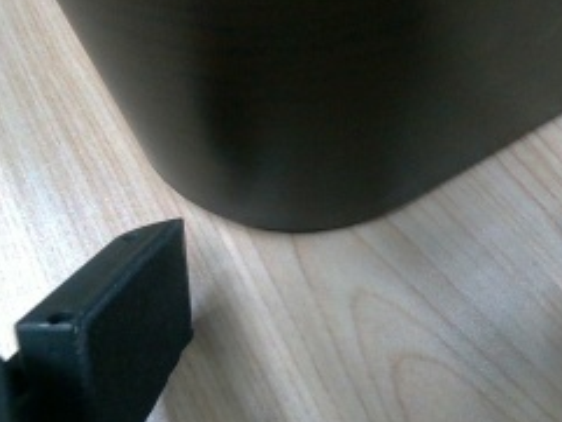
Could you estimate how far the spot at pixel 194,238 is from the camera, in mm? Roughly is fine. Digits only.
114
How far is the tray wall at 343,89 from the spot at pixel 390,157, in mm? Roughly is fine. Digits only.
23
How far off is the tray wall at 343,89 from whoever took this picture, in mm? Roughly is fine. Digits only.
72
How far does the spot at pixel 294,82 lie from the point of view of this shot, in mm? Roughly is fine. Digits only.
70
